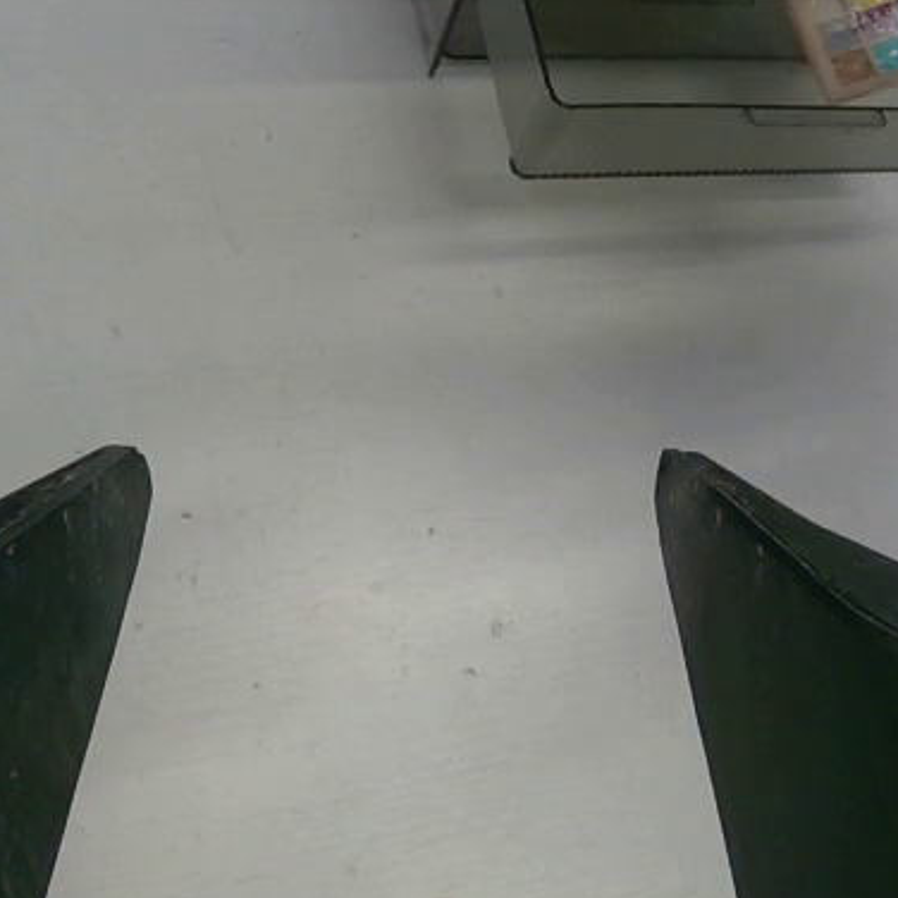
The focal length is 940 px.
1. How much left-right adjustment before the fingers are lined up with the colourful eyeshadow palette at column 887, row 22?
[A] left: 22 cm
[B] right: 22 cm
B
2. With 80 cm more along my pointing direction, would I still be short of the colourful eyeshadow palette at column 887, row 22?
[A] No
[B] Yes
A
